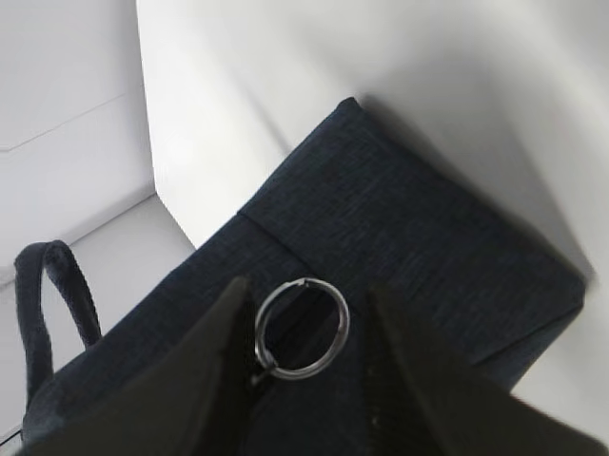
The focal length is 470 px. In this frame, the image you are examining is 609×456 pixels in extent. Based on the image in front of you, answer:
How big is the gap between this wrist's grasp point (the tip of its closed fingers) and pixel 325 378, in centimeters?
3.6

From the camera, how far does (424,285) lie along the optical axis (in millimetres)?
166

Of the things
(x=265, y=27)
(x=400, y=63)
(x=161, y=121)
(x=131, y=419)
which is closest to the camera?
(x=131, y=419)

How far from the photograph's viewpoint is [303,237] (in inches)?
6.48

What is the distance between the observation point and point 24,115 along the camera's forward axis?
0.485 metres

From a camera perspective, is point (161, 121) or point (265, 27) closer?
point (265, 27)

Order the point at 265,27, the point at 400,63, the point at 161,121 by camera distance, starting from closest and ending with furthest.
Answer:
the point at 400,63 → the point at 265,27 → the point at 161,121

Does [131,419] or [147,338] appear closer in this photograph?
[131,419]

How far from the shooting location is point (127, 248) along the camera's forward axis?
85.1 cm

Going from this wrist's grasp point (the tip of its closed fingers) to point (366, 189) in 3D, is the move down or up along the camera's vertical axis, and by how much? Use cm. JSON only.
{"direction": "up", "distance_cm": 3.4}

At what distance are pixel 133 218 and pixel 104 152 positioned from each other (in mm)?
236

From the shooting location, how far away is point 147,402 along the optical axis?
6.8 cm

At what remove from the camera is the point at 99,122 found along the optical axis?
58.5 centimetres

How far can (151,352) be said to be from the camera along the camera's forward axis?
145 millimetres

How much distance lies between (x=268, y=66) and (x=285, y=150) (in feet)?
0.214

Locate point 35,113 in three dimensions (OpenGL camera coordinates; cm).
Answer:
(-28.5, 10.2, -49.5)

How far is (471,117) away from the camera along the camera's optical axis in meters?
0.177

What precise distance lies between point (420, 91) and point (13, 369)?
82.4 centimetres

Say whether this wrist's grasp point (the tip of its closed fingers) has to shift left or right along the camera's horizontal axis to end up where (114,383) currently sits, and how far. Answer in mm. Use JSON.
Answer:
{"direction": "left", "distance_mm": 57}

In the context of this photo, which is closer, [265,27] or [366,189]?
[366,189]

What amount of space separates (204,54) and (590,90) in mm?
266

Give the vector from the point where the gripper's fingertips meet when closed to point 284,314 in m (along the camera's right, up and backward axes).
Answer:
(-0.006, -0.008, -0.027)

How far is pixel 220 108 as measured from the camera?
37.3 centimetres

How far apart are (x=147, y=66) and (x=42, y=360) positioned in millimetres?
345

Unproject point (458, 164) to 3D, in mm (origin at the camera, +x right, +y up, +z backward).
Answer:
(64, 19, -198)

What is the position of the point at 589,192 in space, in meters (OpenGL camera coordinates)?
(0.094, 0.006, -0.157)

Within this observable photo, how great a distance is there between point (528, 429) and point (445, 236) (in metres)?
0.121
